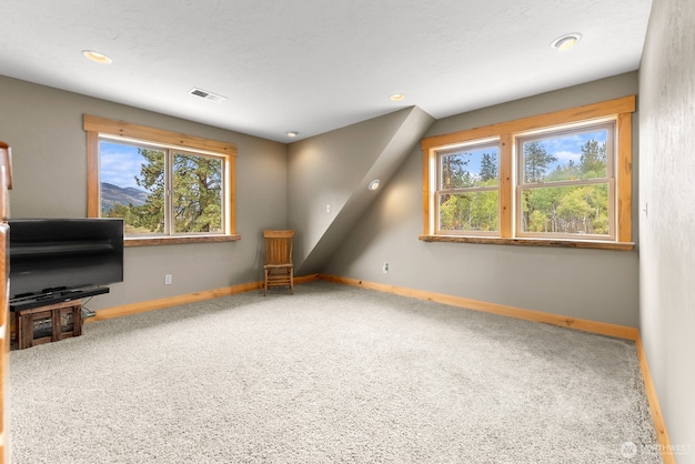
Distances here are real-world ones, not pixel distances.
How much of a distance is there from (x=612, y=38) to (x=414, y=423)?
2.86 metres

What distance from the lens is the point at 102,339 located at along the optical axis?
2760 mm

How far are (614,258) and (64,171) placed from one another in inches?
205

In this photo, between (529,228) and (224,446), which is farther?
(529,228)

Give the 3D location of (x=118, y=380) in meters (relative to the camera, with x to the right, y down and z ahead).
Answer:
(-1.50, 0.97, 2.06)

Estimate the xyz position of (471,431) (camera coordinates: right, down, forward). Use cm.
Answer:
(62, 99, 156)

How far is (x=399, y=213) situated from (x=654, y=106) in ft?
9.26

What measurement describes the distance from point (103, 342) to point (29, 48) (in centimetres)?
234

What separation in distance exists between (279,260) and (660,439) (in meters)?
4.14

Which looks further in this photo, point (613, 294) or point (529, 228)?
point (529, 228)

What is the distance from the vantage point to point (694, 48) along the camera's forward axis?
1.03 m

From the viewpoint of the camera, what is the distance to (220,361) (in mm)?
2337

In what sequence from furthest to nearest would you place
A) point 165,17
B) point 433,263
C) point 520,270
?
point 433,263
point 520,270
point 165,17

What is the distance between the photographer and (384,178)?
4407 millimetres

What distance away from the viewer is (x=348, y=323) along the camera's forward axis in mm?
3216

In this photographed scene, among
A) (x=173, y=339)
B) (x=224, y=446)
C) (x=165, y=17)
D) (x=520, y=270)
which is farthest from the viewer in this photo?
(x=520, y=270)

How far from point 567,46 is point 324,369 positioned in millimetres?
2922

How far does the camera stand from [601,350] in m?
2.49

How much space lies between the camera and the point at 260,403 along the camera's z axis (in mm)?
1801

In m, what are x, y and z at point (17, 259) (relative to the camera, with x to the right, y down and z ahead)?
(-2.73, 0.22, 2.59)

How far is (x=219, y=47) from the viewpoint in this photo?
232 centimetres

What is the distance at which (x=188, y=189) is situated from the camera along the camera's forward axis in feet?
13.6
